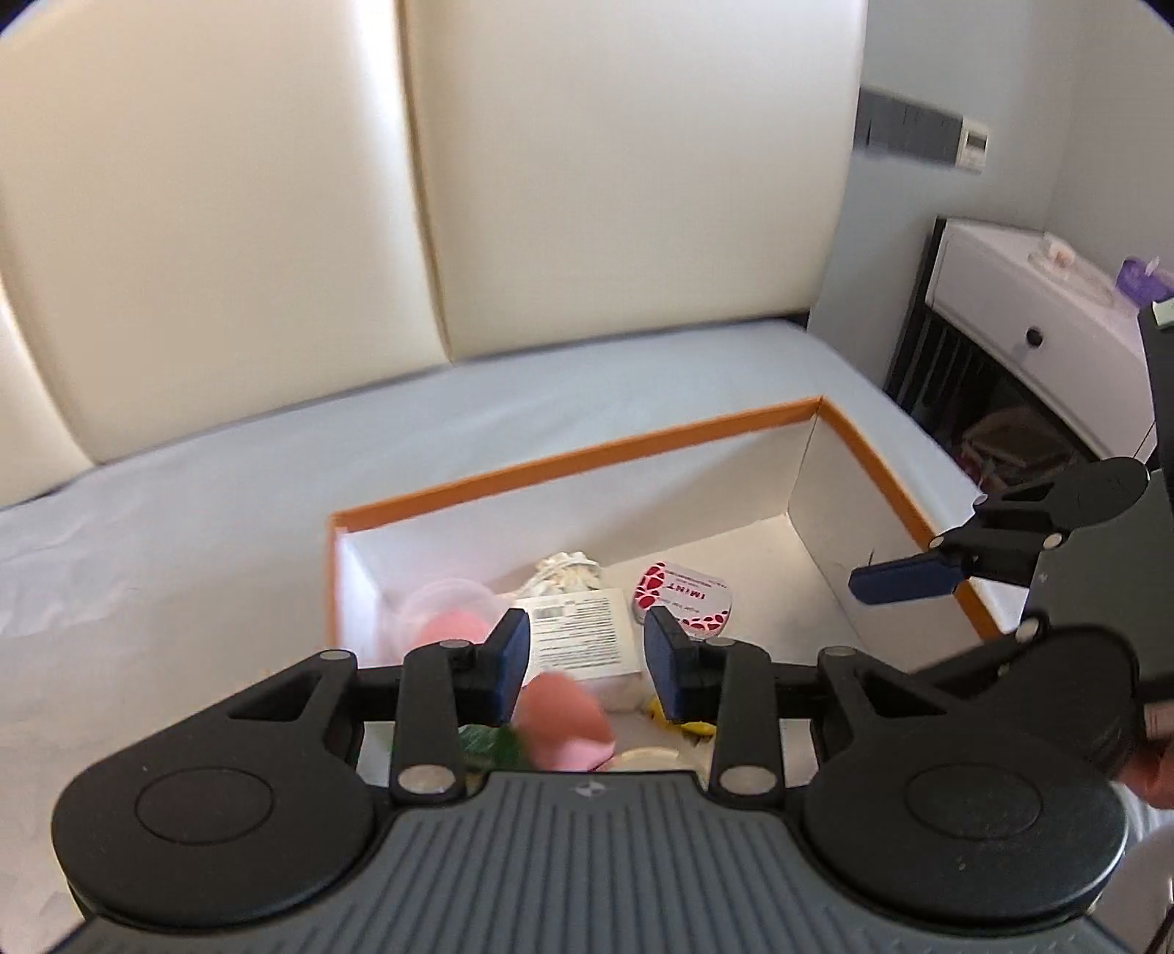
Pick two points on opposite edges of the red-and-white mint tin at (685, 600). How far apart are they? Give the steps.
Actual size: about 6.6 cm
Opposite edges: (634, 586), (730, 613)
Apparent size = sqrt((730 - 634)^2 + (613 - 586)^2) = 100 px
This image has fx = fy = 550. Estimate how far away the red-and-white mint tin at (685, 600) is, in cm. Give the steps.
Depth = focal length * actual size / apparent size = 550 * 6.6 / 100 = 36.3 cm
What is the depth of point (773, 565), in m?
0.385
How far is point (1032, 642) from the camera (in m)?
0.112
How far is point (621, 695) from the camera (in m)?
0.299
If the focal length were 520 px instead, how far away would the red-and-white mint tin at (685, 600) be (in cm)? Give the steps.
Depth = focal length * actual size / apparent size = 520 * 6.6 / 100 = 34.3 cm
